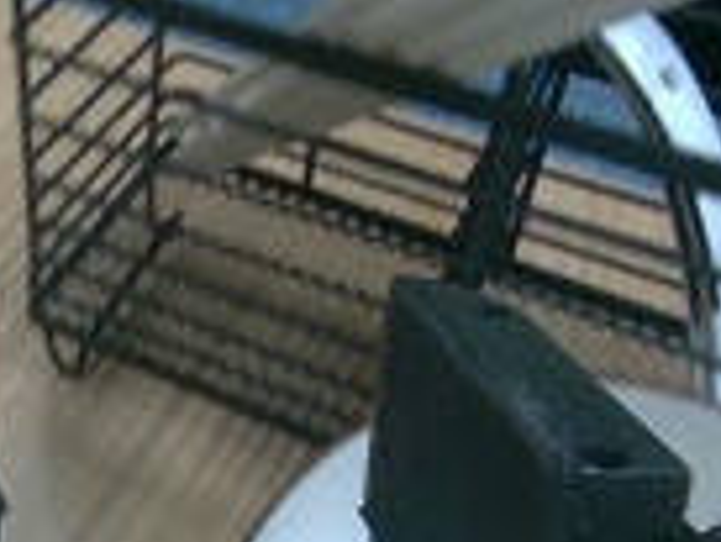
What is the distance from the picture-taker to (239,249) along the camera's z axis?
1.119 feet

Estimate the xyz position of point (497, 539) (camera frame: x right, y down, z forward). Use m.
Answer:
(0.009, 0.019, 0.085)

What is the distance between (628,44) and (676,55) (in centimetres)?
1.2

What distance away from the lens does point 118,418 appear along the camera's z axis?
29.8cm

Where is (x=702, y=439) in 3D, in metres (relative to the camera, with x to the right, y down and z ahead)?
(0.051, 0.027, 0.194)

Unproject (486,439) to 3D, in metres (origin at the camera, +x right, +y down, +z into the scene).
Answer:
(0.009, 0.012, 0.088)

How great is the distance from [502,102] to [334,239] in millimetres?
162

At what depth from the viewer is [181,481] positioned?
28.8 centimetres

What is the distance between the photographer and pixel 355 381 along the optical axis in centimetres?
32.1

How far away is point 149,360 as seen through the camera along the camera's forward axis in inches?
11.90

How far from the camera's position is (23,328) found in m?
0.32

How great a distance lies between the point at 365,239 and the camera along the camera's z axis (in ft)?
1.17

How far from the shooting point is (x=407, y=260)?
1.179ft

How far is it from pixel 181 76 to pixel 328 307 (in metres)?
0.11

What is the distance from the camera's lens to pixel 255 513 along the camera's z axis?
0.29 meters
